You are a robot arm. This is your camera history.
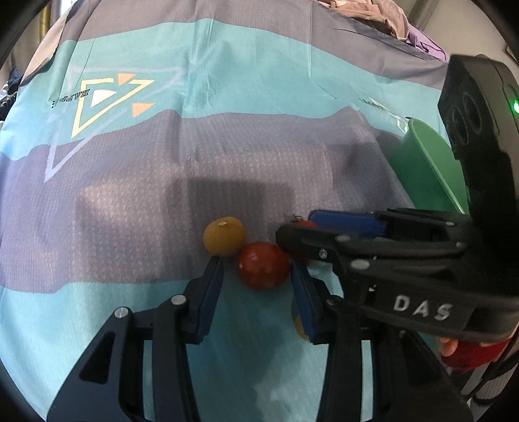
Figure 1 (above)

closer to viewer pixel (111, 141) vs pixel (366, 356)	pixel (366, 356)
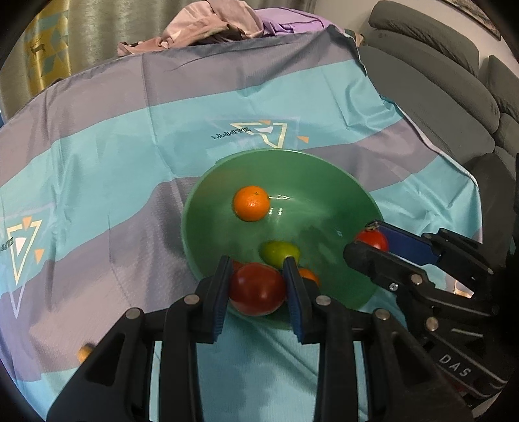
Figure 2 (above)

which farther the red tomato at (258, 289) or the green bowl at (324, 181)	the green bowl
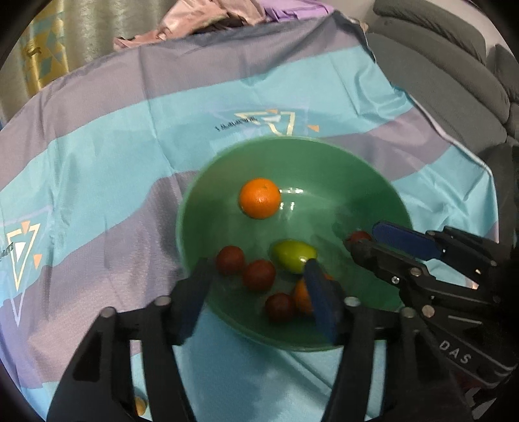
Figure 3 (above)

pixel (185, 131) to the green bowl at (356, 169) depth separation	13.2 cm
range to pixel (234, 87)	39.3 cm
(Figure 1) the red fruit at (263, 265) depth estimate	10.5 cm
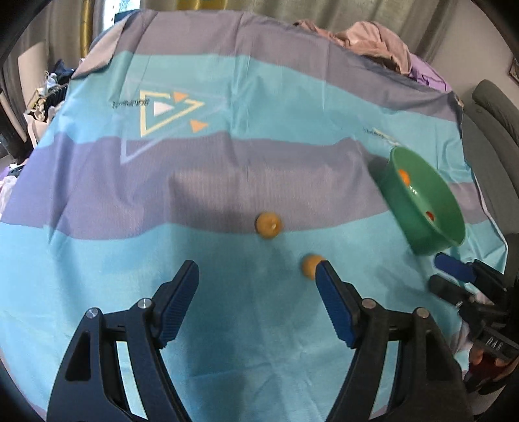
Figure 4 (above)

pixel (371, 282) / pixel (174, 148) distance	30.2 cm
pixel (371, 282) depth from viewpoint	19.5 cm
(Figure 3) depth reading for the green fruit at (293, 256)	17.9 cm
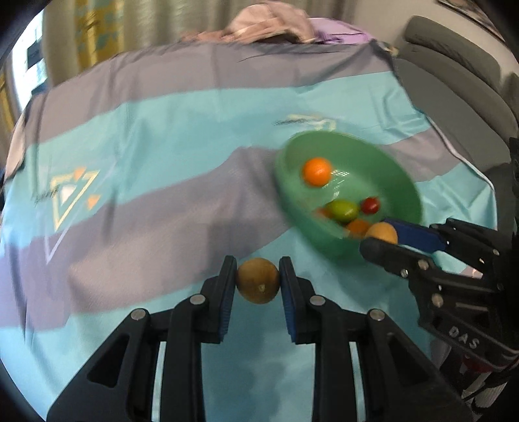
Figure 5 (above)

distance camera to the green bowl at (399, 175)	25.0 cm
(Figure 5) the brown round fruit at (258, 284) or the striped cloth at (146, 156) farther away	the striped cloth
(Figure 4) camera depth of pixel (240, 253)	19.0 cm
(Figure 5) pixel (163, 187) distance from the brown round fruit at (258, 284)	23.2 cm
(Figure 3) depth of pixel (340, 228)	22.6 cm
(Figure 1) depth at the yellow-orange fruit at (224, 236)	11.5 cm
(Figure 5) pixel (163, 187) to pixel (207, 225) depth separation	4.8 cm
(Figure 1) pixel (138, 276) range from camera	9.7 cm
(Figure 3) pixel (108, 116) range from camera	26.2 cm
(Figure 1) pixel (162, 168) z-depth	11.6 cm
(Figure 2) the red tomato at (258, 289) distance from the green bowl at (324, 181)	19.3 cm
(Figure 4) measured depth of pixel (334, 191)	25.0 cm
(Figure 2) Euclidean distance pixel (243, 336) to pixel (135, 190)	25.7 cm
